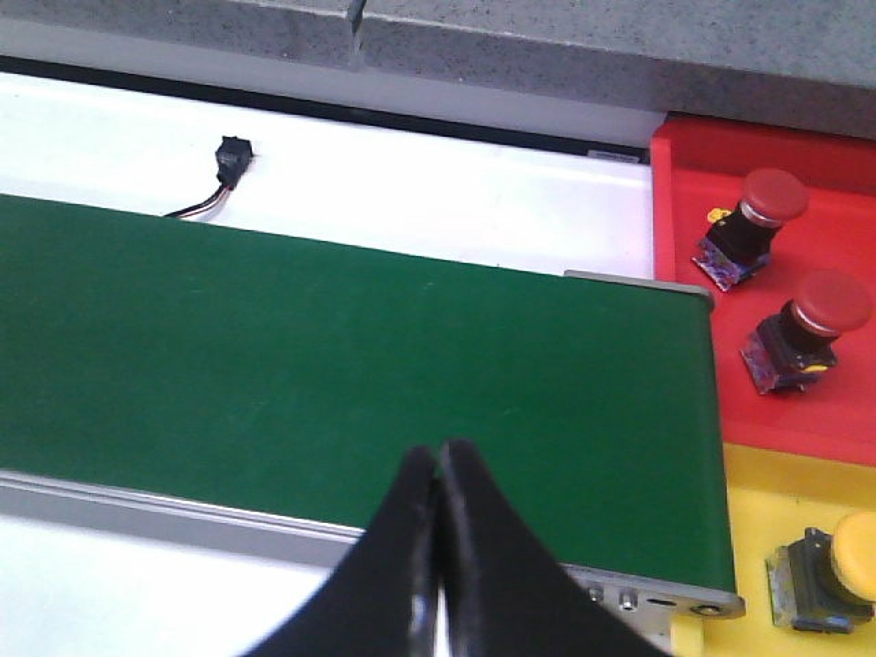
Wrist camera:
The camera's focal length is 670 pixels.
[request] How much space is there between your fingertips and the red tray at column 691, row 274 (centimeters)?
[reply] The separation between the fingertips and the red tray at column 691, row 274 measures 37 cm.
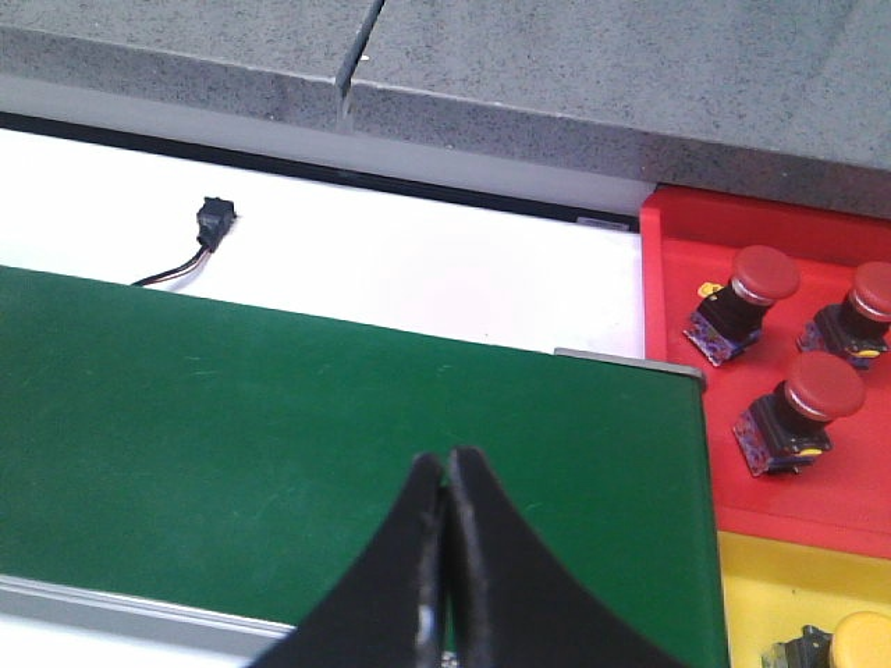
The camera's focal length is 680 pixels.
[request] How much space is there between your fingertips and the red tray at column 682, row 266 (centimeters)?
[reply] The separation between the fingertips and the red tray at column 682, row 266 measures 42 cm.
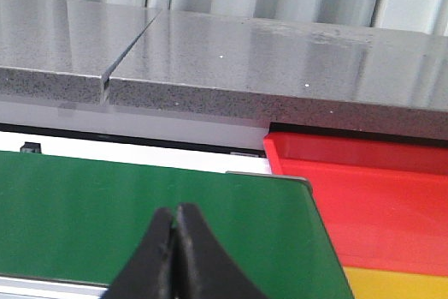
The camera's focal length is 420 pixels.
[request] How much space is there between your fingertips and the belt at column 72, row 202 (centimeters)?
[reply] The separation between the fingertips and the belt at column 72, row 202 measures 23 cm.
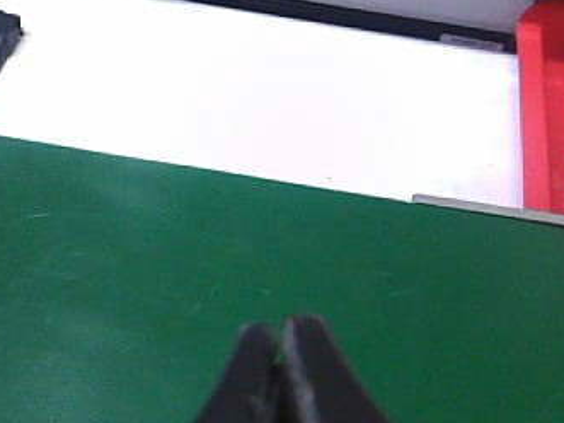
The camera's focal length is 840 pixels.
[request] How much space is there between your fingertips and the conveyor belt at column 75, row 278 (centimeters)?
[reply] The separation between the fingertips and the conveyor belt at column 75, row 278 measures 22 cm.
